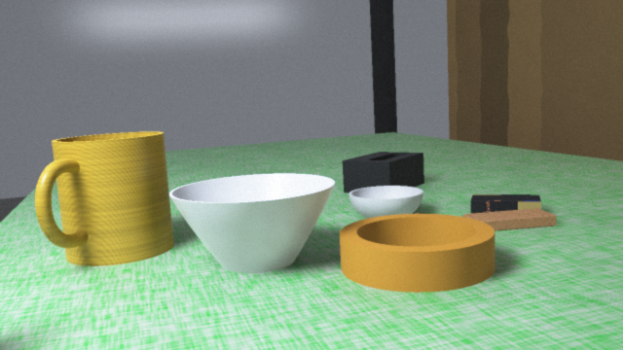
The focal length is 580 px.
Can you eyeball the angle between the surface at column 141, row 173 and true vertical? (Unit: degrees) 0 deg
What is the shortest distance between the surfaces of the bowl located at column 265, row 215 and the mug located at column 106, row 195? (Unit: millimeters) 27 millimeters
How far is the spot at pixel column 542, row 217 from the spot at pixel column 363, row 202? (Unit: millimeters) 146 millimeters
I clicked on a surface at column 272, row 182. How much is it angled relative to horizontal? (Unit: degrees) 66 deg
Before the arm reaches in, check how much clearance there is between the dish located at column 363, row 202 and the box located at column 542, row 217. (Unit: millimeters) 46 millimeters
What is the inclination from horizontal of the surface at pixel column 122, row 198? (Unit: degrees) 90 deg
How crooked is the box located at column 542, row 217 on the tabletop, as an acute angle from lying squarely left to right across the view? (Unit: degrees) 6 deg
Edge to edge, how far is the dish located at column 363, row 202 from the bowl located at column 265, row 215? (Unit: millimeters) 83 millimeters
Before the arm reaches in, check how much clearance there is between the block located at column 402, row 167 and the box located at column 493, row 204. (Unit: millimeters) 106 millimeters
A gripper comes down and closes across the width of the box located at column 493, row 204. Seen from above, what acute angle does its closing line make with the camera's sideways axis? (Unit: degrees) 71 deg
